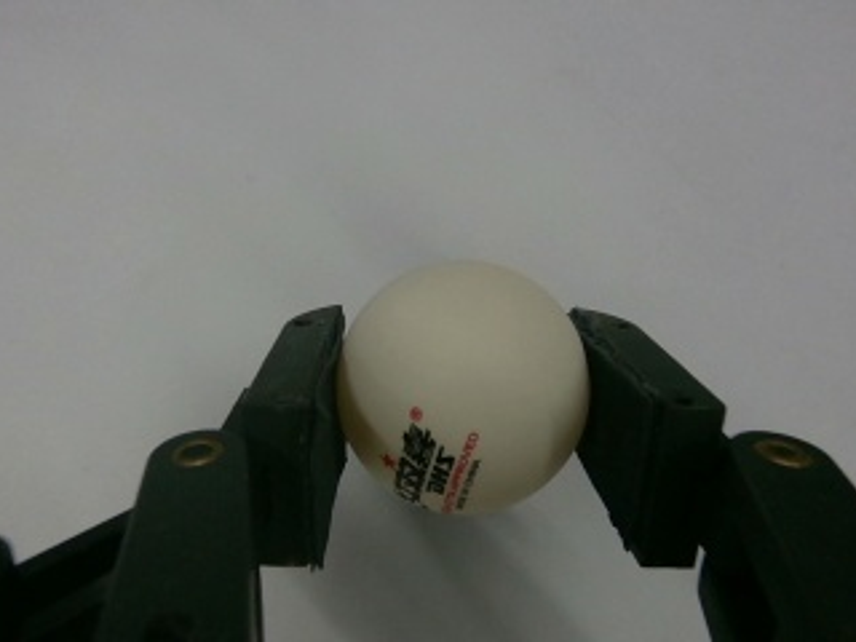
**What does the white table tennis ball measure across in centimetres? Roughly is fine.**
3

